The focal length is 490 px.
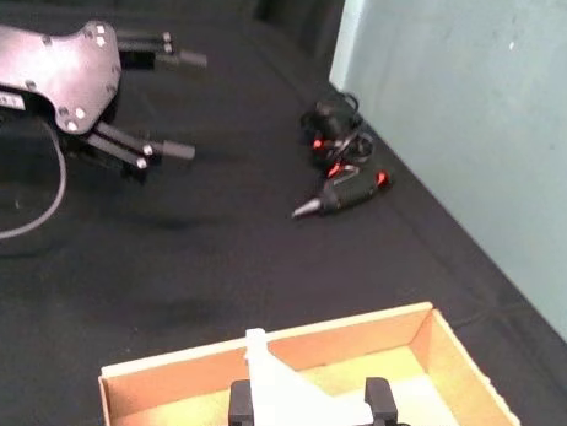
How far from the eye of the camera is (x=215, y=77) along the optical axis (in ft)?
1.866

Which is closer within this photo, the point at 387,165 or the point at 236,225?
the point at 236,225

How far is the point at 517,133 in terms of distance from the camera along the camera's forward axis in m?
0.713

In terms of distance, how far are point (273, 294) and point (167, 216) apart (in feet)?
0.342

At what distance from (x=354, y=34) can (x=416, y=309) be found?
87.7cm

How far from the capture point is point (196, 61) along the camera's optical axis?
32.0cm

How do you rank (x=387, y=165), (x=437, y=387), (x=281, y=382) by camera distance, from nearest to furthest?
(x=281, y=382)
(x=437, y=387)
(x=387, y=165)

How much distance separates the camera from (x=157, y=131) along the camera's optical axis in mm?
458

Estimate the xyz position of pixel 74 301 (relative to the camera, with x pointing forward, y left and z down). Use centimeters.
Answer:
(29.7, 13.1, 5.5)

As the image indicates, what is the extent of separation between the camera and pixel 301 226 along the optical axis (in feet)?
1.320

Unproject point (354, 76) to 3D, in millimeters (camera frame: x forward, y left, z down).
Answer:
(1094, -157, -304)

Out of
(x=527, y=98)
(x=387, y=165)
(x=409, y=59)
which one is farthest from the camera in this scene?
(x=409, y=59)

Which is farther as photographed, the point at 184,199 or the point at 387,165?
the point at 387,165

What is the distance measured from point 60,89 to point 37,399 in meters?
0.170

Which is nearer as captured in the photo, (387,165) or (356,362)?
(356,362)

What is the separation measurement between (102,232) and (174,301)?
0.080 meters

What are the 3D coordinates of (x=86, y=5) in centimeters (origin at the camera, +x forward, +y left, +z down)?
(72.5, 29.5, -31.1)

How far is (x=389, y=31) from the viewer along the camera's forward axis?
964mm

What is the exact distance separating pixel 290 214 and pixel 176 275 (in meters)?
0.120

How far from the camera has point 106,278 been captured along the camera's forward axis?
31.6cm

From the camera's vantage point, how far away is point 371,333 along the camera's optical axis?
301mm

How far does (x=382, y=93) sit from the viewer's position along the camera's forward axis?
3.298 ft

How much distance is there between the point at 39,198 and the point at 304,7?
0.712 meters
